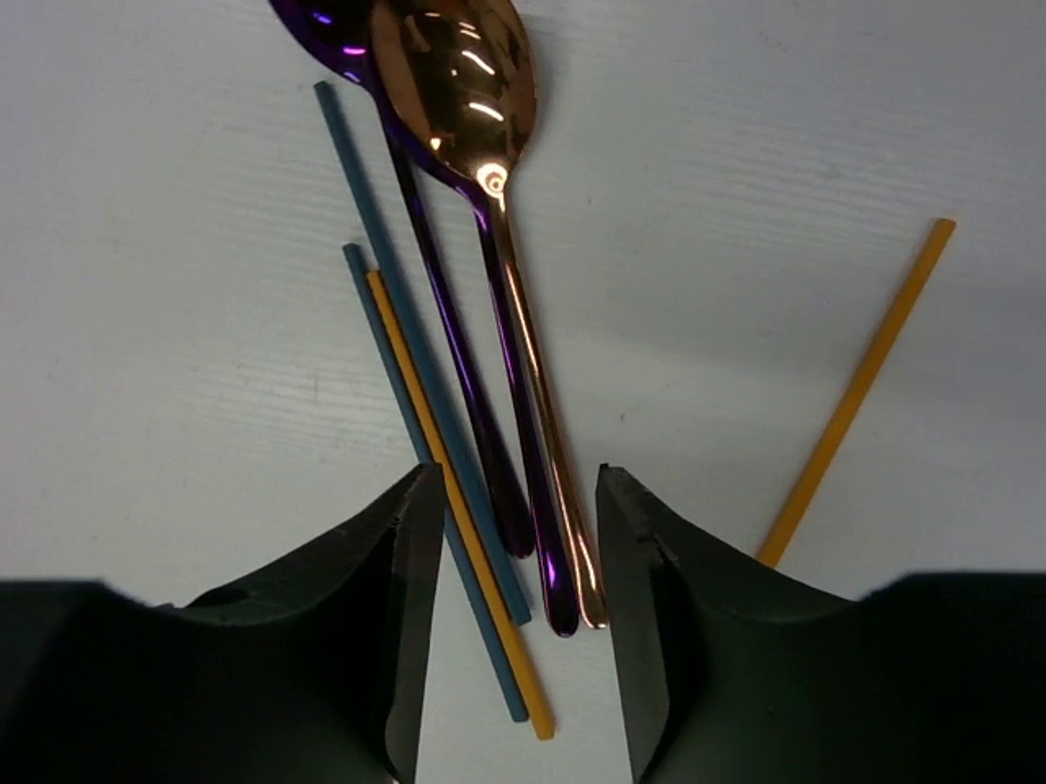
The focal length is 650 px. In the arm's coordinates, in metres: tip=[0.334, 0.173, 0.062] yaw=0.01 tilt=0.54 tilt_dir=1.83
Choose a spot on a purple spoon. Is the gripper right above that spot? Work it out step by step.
Purple spoon: at (329, 28)
Spot straight below the gripper: (544, 400)
Error right in the image ~ -0.053 m
Error up in the image ~ 0.102 m
Image right, in the arm's axes = (cos(yaw), sin(yaw)) = (cos(0.01), sin(0.01)) = (1.000, 0.010)
Image up, in the arm's axes = (-sin(yaw), cos(yaw)) = (-0.010, 1.000)
Move = error right * image right + error up * image up = -0.053 * (1.000, 0.010) + 0.102 * (-0.010, 1.000) = (-0.054, 0.101) m
Target = tip + move = (0.334, 0.173) + (-0.054, 0.101) = (0.280, 0.274) m
Length of the move = sqrt((-0.054)**2 + 0.101**2) = 0.115 m
Lined up (within 0.02 m)? 0.115 >= 0.02, so no
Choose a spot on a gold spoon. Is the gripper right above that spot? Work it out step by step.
Gold spoon: at (451, 57)
Spot straight below the gripper: (544, 400)
Error right in the image ~ -0.019 m
Error up in the image ~ 0.092 m
Image right, in the arm's axes = (cos(yaw), sin(yaw)) = (cos(0.01), sin(0.01)) = (1.000, 0.010)
Image up, in the arm's axes = (-sin(yaw), cos(yaw)) = (-0.010, 1.000)
Move = error right * image right + error up * image up = -0.019 * (1.000, 0.010) + 0.092 * (-0.010, 1.000) = (-0.020, 0.092) m
Target = tip + move = (0.334, 0.173) + (-0.020, 0.092) = (0.314, 0.265) m
Length of the move = sqrt((-0.020)**2 + 0.092**2) = 0.094 m
Lined up (within 0.02 m)? 0.094 >= 0.02, so no
